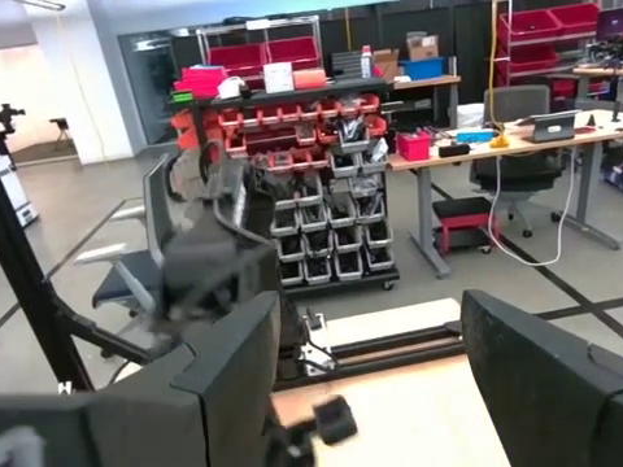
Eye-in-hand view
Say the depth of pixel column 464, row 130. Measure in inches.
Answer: about 104.4 inches
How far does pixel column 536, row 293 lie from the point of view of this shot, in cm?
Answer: about 237.0 centimeters
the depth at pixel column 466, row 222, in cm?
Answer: about 283.8 centimeters
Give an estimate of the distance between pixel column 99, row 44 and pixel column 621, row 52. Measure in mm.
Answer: about 5786 millimeters
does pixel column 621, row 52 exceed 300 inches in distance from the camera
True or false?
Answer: false
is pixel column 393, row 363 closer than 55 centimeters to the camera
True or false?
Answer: false
